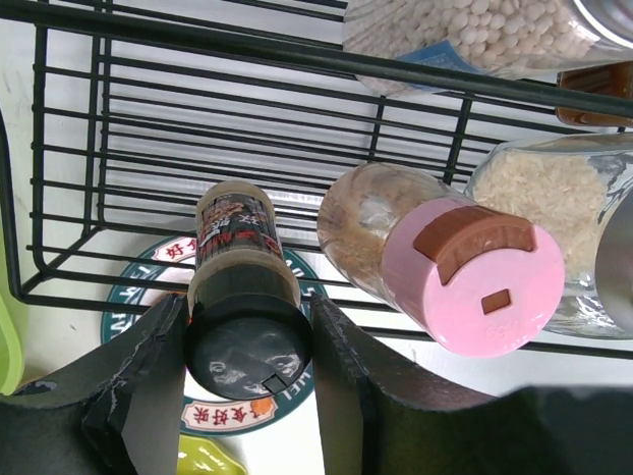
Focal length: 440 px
If the robot picked up the seasoning jar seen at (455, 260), it would carry it to the rack seen at (213, 101) by moving it to the left in the frame.
Vertical direction in the photo, the rack seen at (213, 101) to the seasoning jar: down.
Pushing the seasoning jar to the rack seen at (213, 101) moves it, in depth from the camera, farther
